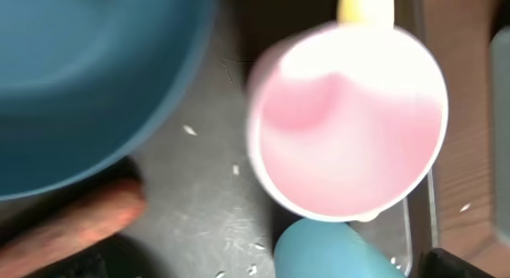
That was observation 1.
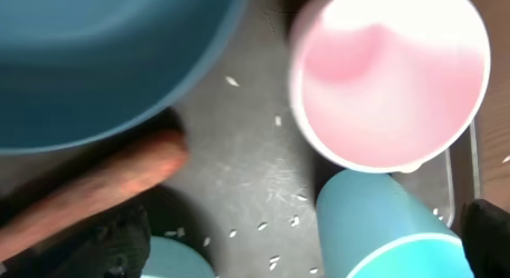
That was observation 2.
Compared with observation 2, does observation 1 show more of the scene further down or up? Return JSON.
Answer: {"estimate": "up"}
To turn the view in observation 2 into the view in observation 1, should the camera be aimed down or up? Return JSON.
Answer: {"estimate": "up"}
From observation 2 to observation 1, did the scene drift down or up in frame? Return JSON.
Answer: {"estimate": "down"}
